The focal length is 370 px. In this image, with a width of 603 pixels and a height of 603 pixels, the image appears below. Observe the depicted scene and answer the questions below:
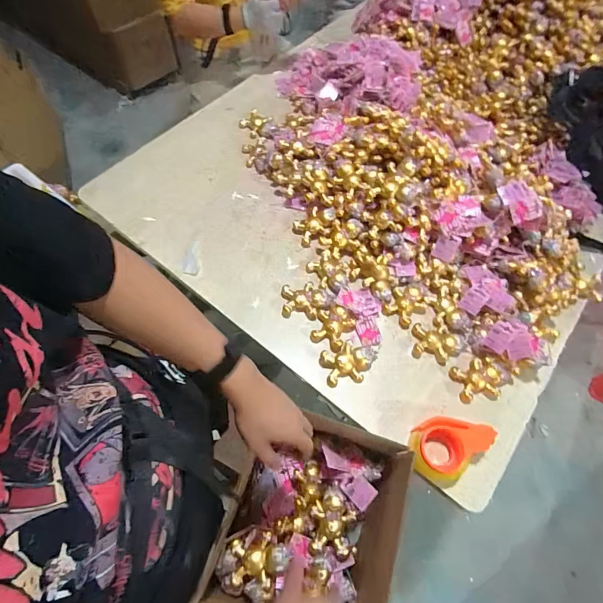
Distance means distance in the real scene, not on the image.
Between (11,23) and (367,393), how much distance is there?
2517 millimetres

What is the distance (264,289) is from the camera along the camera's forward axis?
33.56 inches

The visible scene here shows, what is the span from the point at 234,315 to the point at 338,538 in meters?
0.482

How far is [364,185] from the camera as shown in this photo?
0.878m

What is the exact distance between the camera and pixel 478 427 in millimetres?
686

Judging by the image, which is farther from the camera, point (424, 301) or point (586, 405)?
point (586, 405)

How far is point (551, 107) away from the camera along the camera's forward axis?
1.010m

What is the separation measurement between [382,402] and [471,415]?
0.180 meters

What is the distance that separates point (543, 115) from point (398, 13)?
0.600 m

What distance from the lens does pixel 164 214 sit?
943mm

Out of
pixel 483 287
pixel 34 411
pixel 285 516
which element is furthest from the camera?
pixel 483 287

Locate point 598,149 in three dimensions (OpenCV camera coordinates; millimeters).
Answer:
(841, -429, 1039)

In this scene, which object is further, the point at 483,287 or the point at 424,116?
the point at 424,116

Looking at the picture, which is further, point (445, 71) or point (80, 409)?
point (445, 71)

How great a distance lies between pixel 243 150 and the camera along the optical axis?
1.034 metres

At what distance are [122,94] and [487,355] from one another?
229.8 cm

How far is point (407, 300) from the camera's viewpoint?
2.743ft

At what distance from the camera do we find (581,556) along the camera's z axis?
1.244 m

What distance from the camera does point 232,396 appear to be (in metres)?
0.443

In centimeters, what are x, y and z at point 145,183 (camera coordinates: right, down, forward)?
(-42.3, -32.0, 99.8)

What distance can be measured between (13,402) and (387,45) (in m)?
1.274

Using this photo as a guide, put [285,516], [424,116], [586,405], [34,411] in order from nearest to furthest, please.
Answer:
1. [34,411]
2. [285,516]
3. [424,116]
4. [586,405]

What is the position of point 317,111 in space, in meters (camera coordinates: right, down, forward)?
(0.045, -0.551, 1.067)
